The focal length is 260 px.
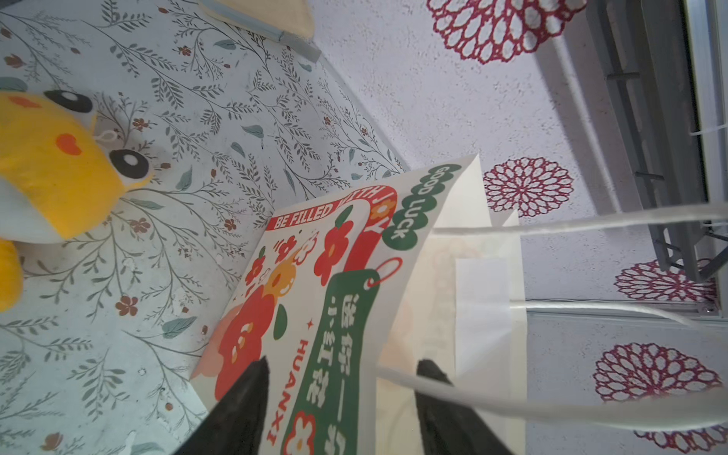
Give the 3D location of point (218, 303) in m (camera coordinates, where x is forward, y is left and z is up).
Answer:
(0.291, 0.172, -0.083)

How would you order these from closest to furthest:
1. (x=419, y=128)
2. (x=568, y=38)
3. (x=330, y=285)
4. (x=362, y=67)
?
(x=330, y=285) → (x=568, y=38) → (x=362, y=67) → (x=419, y=128)

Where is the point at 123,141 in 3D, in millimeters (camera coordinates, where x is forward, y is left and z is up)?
(255, 257, 87)

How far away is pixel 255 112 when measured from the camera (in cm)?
36.8

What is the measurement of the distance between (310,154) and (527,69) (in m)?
0.369

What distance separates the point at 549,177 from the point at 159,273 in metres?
0.681

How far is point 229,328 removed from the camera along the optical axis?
0.244 m

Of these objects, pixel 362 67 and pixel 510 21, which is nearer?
pixel 510 21

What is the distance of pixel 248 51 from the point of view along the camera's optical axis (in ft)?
1.233

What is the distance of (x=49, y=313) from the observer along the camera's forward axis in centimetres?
20.0

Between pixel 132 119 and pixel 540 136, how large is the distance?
0.628m

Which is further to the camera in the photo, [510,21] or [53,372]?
[510,21]

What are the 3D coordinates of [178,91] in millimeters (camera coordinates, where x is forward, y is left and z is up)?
(300, 229, 157)

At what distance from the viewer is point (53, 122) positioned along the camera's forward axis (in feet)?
0.561

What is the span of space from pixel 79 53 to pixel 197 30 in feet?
0.447

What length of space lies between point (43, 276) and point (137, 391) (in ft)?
0.417

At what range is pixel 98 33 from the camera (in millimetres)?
255

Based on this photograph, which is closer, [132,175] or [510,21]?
[132,175]

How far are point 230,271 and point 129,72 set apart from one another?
0.239 meters

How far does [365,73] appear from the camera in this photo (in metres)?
0.512

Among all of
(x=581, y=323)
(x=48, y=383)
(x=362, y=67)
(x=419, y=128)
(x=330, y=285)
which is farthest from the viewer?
(x=581, y=323)

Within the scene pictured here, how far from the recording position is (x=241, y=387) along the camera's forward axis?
8.2cm

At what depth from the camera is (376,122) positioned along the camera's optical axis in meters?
0.559
